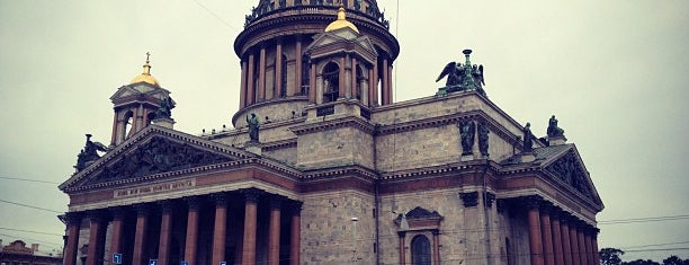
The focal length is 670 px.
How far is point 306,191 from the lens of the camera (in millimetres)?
38750

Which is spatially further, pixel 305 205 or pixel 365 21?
pixel 365 21

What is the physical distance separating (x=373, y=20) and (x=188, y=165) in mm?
22579

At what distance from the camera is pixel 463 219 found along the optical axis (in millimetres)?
36219

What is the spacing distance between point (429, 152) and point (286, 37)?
18.9 m

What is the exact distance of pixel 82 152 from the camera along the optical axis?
4769 centimetres

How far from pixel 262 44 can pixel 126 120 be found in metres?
12.3

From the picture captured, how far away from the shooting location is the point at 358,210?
37281 millimetres

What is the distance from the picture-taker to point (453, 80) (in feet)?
133

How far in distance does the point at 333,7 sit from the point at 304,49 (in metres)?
4.27

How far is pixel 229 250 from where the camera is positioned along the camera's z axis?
40281mm

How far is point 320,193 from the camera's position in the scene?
38125 millimetres

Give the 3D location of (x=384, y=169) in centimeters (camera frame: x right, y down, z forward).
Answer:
(237, 220, 3981)

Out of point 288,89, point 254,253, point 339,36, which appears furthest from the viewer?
point 288,89

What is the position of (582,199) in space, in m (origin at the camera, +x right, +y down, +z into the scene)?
(16.69, 4.66, 47.03)

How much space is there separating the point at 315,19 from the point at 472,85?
17.1 metres

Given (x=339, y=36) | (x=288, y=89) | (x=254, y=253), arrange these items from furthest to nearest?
(x=288, y=89), (x=339, y=36), (x=254, y=253)

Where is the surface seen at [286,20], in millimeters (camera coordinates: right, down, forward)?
(-4523, -8695, 52344)

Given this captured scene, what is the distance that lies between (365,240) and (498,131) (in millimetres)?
10988

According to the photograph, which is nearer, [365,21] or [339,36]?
[339,36]

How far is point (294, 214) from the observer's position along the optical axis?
125 ft

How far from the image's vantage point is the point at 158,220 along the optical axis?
43.2 m
